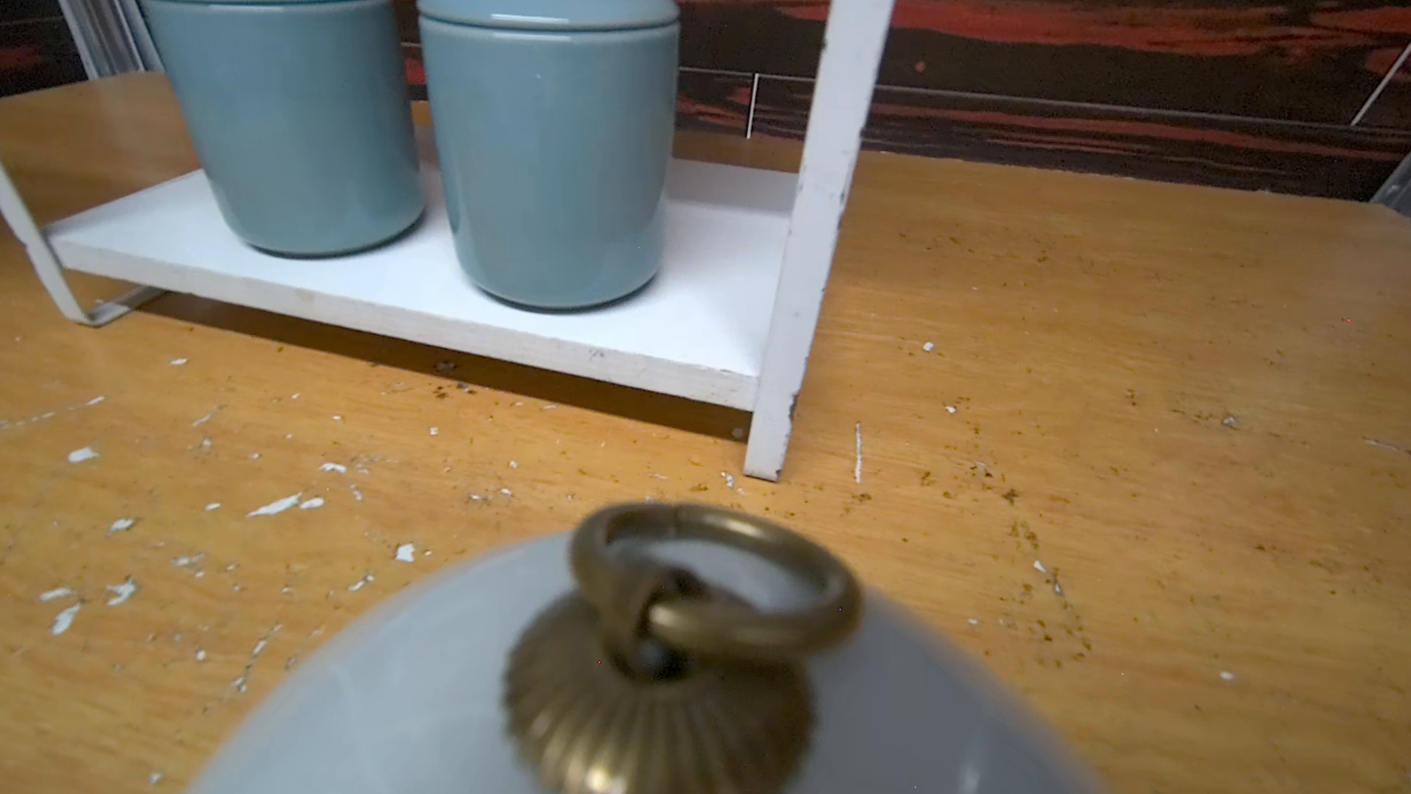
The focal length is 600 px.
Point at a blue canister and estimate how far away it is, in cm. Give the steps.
Pixel: (270, 11)
Opposite edges: (185, 117), (398, 40)
Apparent size = sqrt((398 - 185)^2 + (117 - 40)^2) = 226 px
True size: about 7.5 cm
Depth = focal length * true size / apparent size = 600 * 7.5 / 226 = 19.9 cm
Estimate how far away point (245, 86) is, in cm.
19.0
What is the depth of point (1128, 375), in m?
0.24
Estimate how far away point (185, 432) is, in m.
0.20
